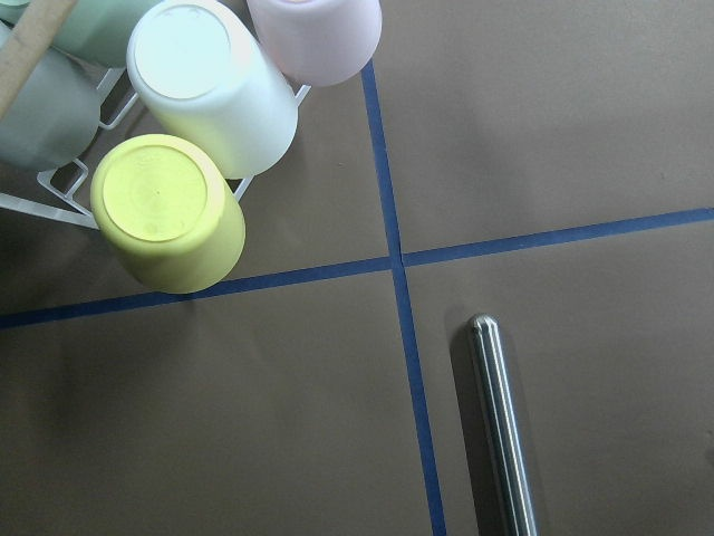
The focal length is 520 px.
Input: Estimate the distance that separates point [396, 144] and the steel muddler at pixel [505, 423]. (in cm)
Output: About 21.4 cm
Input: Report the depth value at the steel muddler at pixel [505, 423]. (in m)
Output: About 0.358 m
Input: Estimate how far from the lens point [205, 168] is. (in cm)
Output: About 23.3 cm
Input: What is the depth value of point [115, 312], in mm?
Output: About 382 mm
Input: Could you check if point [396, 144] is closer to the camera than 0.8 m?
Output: Yes
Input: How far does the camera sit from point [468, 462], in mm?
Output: About 375 mm
